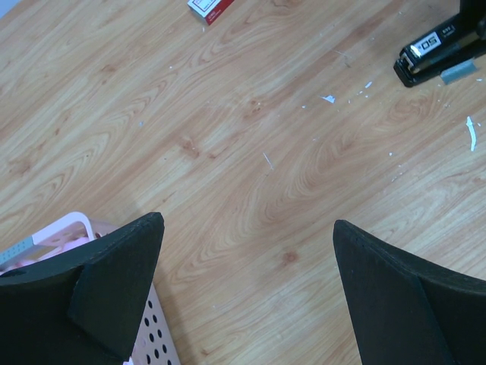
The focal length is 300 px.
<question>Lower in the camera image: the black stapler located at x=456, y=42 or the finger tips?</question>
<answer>the finger tips</answer>
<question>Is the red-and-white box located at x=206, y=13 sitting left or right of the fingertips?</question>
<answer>left</answer>
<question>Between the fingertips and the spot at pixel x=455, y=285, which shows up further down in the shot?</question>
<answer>the spot at pixel x=455, y=285</answer>
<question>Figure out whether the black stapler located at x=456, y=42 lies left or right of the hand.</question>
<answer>right</answer>
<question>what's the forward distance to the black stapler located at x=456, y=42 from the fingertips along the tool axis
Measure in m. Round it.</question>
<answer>0.19</answer>
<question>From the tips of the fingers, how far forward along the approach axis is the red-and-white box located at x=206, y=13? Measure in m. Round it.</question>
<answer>0.32</answer>
